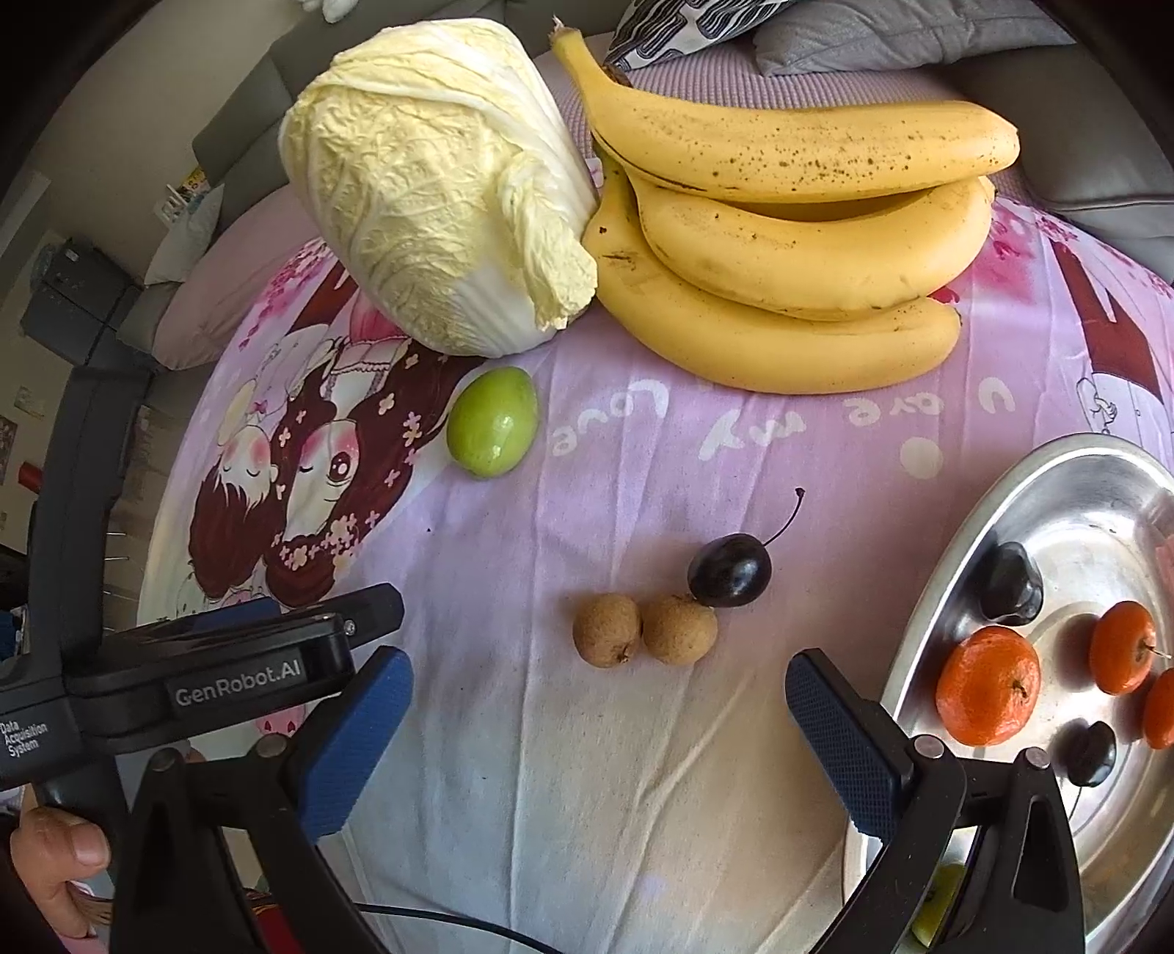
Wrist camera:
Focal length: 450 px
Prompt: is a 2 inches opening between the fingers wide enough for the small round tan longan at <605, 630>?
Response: yep

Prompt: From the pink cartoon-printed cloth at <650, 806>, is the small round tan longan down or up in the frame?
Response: up

